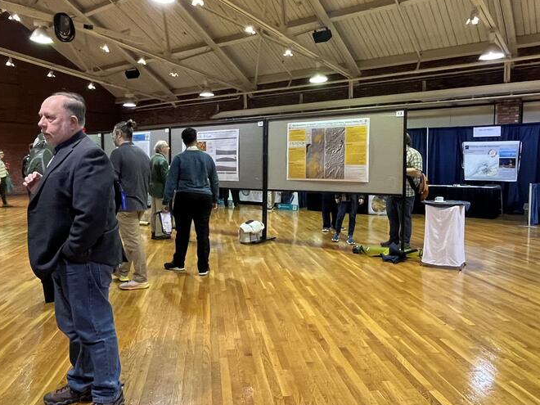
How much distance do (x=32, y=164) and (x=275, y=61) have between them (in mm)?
10019

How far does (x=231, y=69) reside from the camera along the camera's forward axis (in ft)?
42.3

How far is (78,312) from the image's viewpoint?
6.09 ft

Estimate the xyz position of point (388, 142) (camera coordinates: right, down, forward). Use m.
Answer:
(1.57, -0.81, 5.35)

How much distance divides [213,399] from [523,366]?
1962mm

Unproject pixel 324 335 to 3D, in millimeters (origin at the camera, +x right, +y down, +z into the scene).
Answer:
(402, 993, 3034)

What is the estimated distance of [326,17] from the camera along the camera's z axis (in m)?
9.46

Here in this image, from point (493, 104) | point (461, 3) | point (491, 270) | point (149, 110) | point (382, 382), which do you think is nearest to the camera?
point (382, 382)

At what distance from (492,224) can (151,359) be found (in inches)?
364

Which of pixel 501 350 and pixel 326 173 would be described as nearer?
pixel 501 350

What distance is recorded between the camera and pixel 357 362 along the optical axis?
8.57 ft

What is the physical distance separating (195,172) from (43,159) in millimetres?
1456

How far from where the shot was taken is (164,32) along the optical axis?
1189cm

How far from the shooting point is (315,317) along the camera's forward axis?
11.1 feet

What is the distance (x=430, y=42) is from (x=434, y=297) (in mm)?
8260

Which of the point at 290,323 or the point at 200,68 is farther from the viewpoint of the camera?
the point at 200,68

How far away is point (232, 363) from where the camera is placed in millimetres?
2566

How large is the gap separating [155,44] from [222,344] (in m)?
12.0

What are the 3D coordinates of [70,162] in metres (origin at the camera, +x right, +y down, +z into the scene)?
(-0.90, -0.18, 1.78)

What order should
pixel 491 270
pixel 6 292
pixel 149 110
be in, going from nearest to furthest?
pixel 6 292 < pixel 491 270 < pixel 149 110

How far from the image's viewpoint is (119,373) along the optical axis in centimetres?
209

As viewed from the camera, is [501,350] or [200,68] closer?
[501,350]

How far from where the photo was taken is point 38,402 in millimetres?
2114
